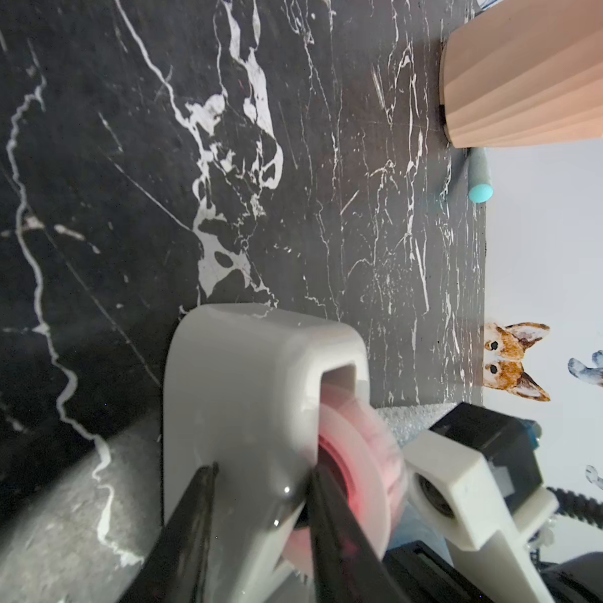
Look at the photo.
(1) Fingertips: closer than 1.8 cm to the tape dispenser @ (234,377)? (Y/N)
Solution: N
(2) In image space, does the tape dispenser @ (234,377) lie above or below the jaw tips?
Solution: above
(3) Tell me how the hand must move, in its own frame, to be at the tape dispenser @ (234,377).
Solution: 0.8 cm left; 2.7 cm up; 1.2 cm forward
